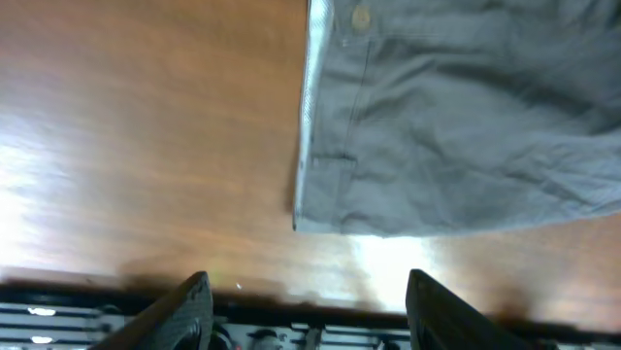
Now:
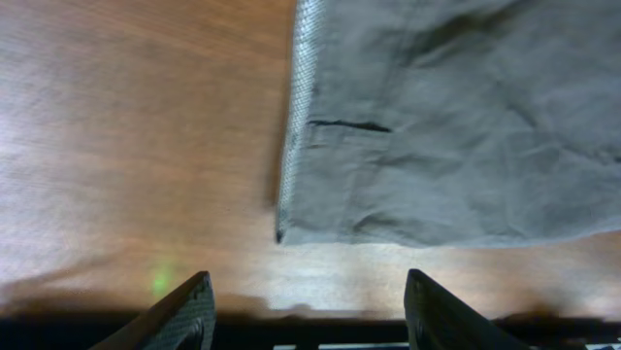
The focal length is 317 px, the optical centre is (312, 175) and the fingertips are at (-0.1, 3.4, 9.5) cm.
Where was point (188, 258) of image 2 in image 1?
[237, 247]
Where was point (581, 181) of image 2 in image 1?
[487, 189]
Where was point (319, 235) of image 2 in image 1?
[320, 224]
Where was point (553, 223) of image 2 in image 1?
[474, 218]
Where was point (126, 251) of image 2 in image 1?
[199, 241]
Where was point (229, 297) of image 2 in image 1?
[260, 281]
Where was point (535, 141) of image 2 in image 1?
[444, 163]
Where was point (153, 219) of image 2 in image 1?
[218, 218]
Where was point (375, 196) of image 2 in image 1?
[352, 200]
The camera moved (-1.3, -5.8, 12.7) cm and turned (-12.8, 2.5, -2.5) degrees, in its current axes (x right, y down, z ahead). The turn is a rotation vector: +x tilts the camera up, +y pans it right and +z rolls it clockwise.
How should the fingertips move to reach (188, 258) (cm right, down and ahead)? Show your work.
Same point in image 1: (237, 247)
Lens distortion: small
Without the rotation = (237, 247) rotated by (12.8, -2.5, 2.5) degrees = (223, 172)
Shift in y = 172 − 258 = -86 px
Pixels from centre = 172 − 175 = -3 px
Depth = (focal length × move down − pixels from centre × move ahead) ÷ shift = (317 × (-5.8) − (-3) × 12.7) ÷ (-86) = (-1838.6 − (-38.1)) ÷ (-86) = -1800.5 ÷ (-86) = 20.9 cm
Right of the camera = (x − centre x) × depth ÷ focal length = (188 − 312) × 20.9 ÷ 317 = -8.2 cm
Down from the camera = (y − centre y) × depth ÷ focal length = (258 − 175) × 20.9 ÷ 317 = 5.5 cm
Offset = (right, down, depth) − fingertips = (-8.2, 5.5, 20.9) − (-0.1, 3.4, 9.5) = (-8.1, 2.1, 11.4) cm
Between the fingers? no
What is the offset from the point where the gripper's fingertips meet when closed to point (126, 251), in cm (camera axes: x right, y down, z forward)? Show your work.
Same point in image 1: (199, 241)
Lens distortion: small
Without the rotation = (199, 241) rotated by (12.8, -2.5, 2.5) degrees = (184, 165)
Shift in y = 165 − 251 = -86 px
Pixels from centre = 165 − 175 = -10 px
Depth = (focal length × move down − pixels from centre × move ahead) ÷ shift = (317 × (-5.8) − (-10) × 12.7) ÷ (-86) = (-1838.6 − (-127)) ÷ (-86) = -1711.6 ÷ (-86) = 19.9 cm
Right of the camera = (x − centre x) × depth ÷ focal length = (126 − 312) × 19.9 ÷ 317 = -11.7 cm
Down from the camera = (y − centre y) × depth ÷ focal length = (251 − 175) × 19.9 ÷ 317 = 4.8 cm
Offset = (right, down, depth) − fingertips = (-11.7, 4.8, 19.9) − (-0.1, 3.4, 9.5) = (-11.6, 1.4, 10.4) cm
Between the fingers? no
